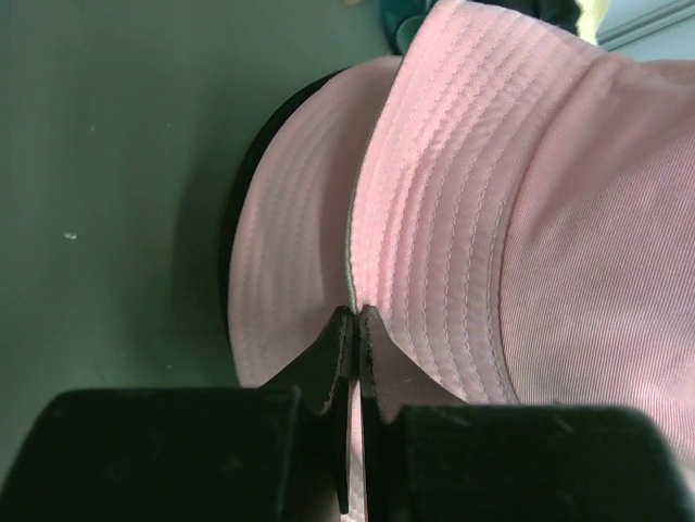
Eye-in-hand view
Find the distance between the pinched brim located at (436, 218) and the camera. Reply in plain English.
14.5 cm, roughly.

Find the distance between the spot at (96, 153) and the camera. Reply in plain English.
18.4 cm, roughly.

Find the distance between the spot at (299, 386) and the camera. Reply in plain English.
8.1 cm, roughly.

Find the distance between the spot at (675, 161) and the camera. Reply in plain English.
12.3 cm, roughly.

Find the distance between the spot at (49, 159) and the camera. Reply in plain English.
17.0 cm, roughly.

